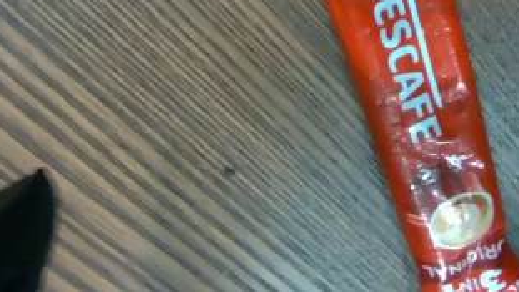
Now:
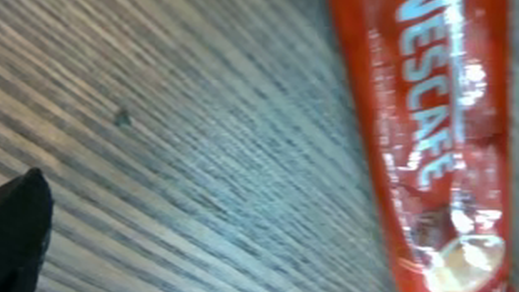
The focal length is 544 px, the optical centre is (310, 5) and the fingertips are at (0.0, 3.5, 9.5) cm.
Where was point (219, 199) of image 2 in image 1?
[305, 245]
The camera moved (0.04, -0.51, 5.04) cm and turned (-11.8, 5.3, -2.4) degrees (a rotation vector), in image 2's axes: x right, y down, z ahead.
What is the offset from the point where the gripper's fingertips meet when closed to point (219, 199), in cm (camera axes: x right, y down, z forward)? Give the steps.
In image 1: (305, 245)
Lens distortion: small
Corrected for the turn = (305, 245) rotated by (11.8, -5.3, 2.4) degrees = (249, 120)
Shift in y = 120 - 199 = -79 px
Pixels from centre = 120 - 5 = 115 px
Depth = (focal length × move down - pixels from centre × move ahead) / shift = (544 × (-0.51) - 115 × 5.04) / (-79) = (-277.44 - 579.6) / (-79) = -857.04 / (-79) = 10.8 cm
Right of the camera = (x - centre x) × depth / focal length = (219 - 310) × 10.8 / 544 = -1.8 cm
Down from the camera = (y - centre y) × depth / focal length = (199 - 5) × 10.8 / 544 = 3.9 cm
Offset = (right, down, depth) - fingertips = (-1.8, 3.9, 10.8) - (0.0, 3.5, 9.5) = (-1.8, 0.4, 1.3) cm
Between the fingers? maybe
